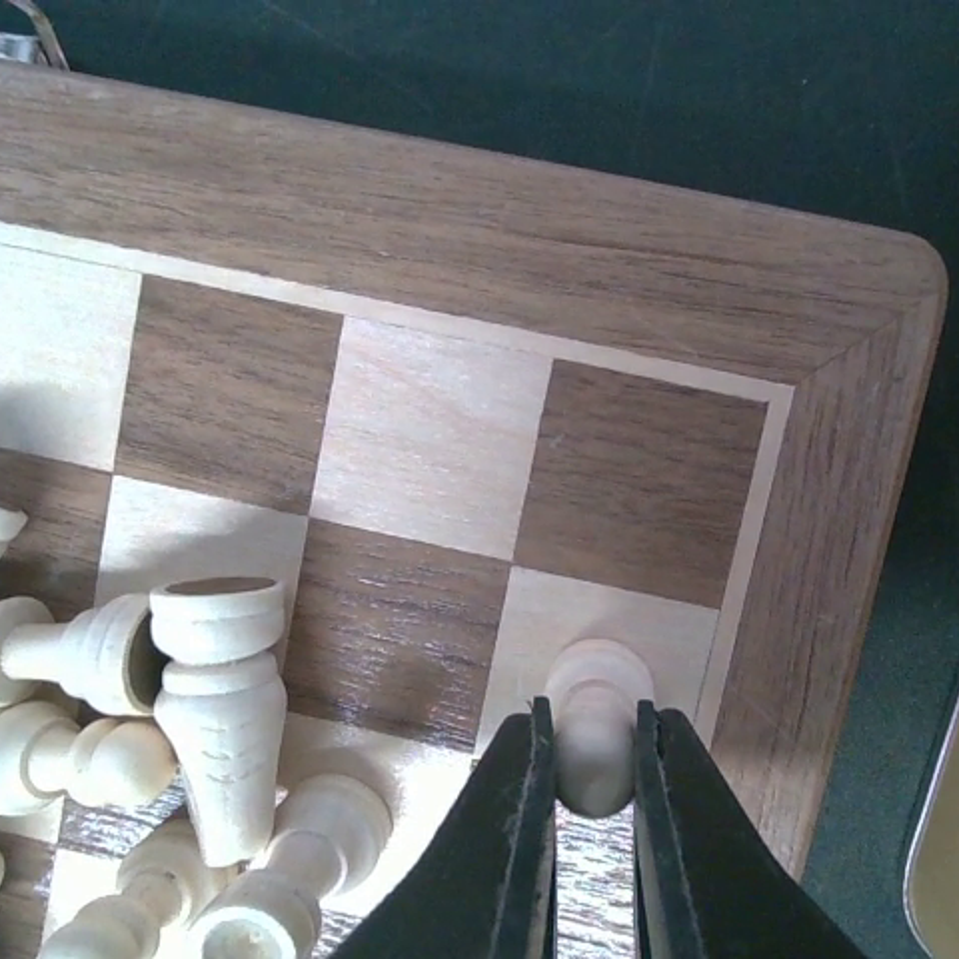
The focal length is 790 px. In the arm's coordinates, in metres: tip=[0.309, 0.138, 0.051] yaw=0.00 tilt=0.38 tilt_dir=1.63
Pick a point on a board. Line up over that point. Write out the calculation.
Board: pixel (518, 408)
Where the gripper would land: (592, 754)
Gap right in the picture ~ -0.011 m
Gap up in the picture ~ 0.043 m
Picture right, in the arm's axes = (cos(yaw), sin(yaw)) = (cos(0.00), sin(0.00)) = (1.000, 0.000)
Picture up, in the arm's axes = (-sin(yaw), cos(yaw)) = (0.000, 1.000)
Move = gap right * picture right + gap up * picture up = -0.011 * (1.000, 0.000) + 0.043 * (0.000, 1.000) = (-0.011, 0.043) m
Goal = tip + move = (0.309, 0.138) + (-0.011, 0.043) = (0.298, 0.181) m
Length of the move = sqrt((-0.011)**2 + 0.043**2) = 0.044 m
Lined up already (within 0.02 m)? 0.044 >= 0.02, so no
